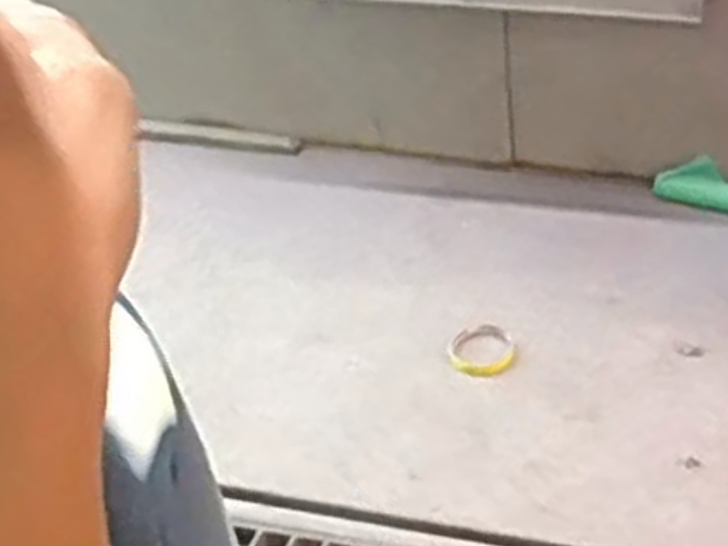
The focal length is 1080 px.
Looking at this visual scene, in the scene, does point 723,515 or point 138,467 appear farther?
point 723,515

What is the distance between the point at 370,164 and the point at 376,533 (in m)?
0.719

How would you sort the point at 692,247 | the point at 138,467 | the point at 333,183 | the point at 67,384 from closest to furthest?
the point at 67,384 → the point at 138,467 → the point at 692,247 → the point at 333,183

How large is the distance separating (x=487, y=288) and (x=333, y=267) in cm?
22.9

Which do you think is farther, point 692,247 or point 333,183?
point 333,183

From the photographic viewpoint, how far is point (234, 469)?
1.240m

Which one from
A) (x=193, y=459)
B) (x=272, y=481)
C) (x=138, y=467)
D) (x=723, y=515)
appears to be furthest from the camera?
(x=272, y=481)

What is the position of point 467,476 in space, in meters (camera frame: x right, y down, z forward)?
(0.115, 0.225, 1.188)

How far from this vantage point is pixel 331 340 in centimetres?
141.0

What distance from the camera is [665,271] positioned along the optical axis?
1396mm

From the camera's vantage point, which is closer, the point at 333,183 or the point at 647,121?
the point at 647,121

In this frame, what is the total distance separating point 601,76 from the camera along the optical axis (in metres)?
1.528

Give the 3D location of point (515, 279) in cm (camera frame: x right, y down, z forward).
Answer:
(20.4, 0.9, 144.4)

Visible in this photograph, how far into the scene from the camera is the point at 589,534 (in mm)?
1103

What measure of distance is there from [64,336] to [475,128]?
1.472m

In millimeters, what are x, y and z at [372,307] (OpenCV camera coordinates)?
(15, 46, 1455)

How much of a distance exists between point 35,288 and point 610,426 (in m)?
1.057

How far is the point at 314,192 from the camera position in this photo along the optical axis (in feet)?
5.552

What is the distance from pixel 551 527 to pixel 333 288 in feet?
1.680

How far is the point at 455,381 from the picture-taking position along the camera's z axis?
4.319 feet

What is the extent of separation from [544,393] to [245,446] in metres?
0.352

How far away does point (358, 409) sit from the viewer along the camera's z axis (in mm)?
1297

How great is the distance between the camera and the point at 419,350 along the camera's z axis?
1.367 meters
